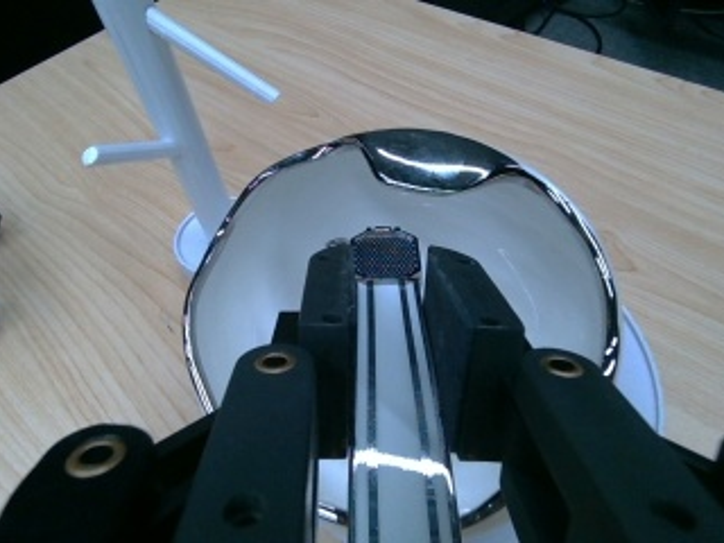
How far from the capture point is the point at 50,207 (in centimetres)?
32.1

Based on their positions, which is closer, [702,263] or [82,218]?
[702,263]

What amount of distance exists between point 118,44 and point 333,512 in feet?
0.580

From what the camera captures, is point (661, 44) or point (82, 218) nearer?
point (82, 218)

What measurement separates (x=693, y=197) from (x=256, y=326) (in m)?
0.252

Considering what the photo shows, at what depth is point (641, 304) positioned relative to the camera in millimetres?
244

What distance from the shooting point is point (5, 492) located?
0.701ft

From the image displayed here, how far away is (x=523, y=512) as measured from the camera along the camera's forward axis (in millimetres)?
71

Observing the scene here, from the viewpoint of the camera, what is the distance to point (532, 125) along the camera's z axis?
12.87 inches

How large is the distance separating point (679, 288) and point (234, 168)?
269 millimetres

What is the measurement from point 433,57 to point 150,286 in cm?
27.0

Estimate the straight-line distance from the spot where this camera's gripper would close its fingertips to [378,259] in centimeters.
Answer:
1.8

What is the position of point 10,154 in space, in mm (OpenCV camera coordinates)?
(-263, -87, 358)

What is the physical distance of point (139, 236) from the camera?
11.75 inches

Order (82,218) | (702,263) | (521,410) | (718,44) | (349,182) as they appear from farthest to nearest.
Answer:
(718,44)
(82,218)
(702,263)
(349,182)
(521,410)

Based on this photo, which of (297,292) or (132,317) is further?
(132,317)

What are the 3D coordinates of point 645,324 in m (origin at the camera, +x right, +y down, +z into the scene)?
(0.135, 0.025, 0.237)

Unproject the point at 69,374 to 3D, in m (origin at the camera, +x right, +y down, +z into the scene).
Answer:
(-0.149, 0.053, 0.246)

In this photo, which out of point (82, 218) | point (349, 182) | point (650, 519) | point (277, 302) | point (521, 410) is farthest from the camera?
point (82, 218)

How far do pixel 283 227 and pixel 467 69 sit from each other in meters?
0.251

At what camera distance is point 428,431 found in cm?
8.0

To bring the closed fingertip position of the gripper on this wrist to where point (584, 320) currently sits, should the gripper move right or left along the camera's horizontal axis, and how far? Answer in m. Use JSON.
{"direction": "right", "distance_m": 0.057}

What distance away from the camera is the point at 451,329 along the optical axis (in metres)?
0.085

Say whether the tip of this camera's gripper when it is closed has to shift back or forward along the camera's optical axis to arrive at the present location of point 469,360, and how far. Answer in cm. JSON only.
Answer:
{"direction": "back", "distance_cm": 3.6}

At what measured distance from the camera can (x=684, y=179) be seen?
0.289m

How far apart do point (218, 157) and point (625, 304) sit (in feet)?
0.868

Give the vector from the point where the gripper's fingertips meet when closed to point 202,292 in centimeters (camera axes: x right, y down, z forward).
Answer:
(-5.9, 0.1, 5.0)
